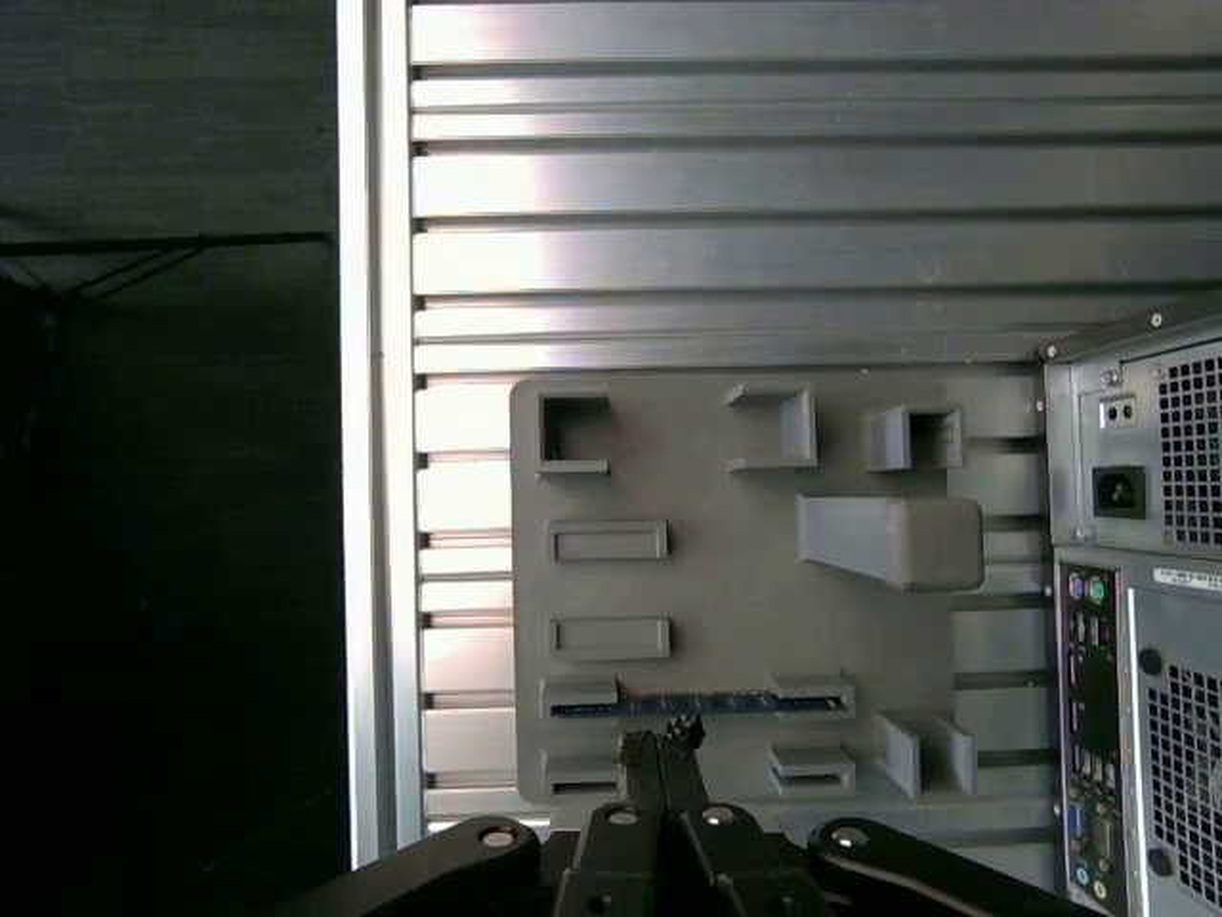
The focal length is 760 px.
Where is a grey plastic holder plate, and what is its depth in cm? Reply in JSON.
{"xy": [757, 619], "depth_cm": 37.4}
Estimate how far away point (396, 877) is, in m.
0.093
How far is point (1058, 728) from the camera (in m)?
0.379
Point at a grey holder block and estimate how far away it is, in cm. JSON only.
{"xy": [923, 545], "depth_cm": 23.7}
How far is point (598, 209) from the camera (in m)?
0.386
